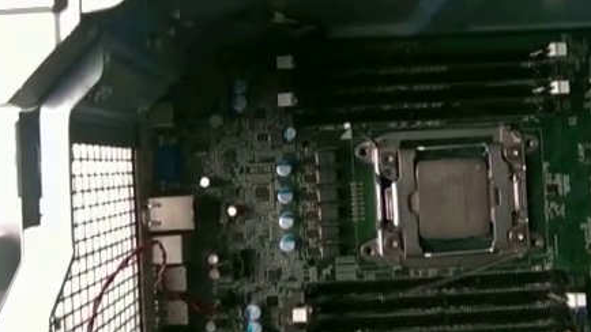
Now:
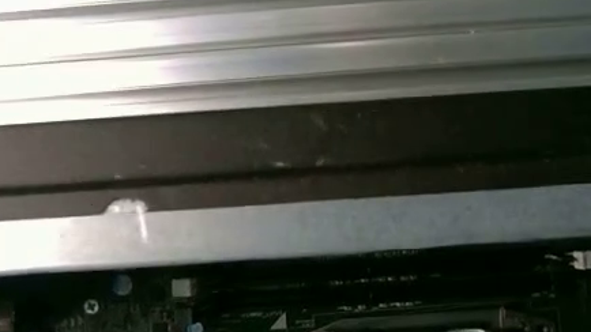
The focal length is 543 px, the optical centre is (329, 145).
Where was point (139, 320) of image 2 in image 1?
[248, 131]
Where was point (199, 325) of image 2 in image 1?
[293, 131]
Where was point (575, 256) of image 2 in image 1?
[553, 85]
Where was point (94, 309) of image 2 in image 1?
[216, 122]
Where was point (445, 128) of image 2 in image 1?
out of view
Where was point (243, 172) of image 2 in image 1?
out of view
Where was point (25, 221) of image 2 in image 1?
out of view
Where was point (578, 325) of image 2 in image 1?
[554, 141]
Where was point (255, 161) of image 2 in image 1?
out of view
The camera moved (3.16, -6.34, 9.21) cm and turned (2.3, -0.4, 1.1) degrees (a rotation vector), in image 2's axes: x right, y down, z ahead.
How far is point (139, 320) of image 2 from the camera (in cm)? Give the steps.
Match in image 1: (248, 131)
Lens distortion: small
Corrected for the turn = (248, 131) rotated by (-2.3, 0.4, -1.1) degrees = (252, 154)
Shift in y = 154 - 320 = -166 px
Pixels from centre = 154 - 145 = 9 px
Depth = (focal length · move down - pixels from centre · move ahead) / shift = (543 · (-6.34) - 9 · 9.21) / (-166) = (-3442.62 - 82.89) / (-166) = -3525.51 / (-166) = 21.2 cm
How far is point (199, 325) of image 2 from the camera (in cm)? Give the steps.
Match in image 1: (293, 131)
Lens distortion: small
Corrected for the turn = (293, 131) rotated by (-2.3, 0.4, -1.1) degrees = (297, 153)
Shift in y = 153 - 325 = -172 px
Pixels from centre = 153 - 145 = 8 px
Depth = (focal length · move down - pixels from centre · move ahead) / shift = (543 · (-6.34) - 8 · 9.21) / (-172) = (-3442.62 - 73.68) / (-172) = -3516.3 / (-172) = 20.4 cm
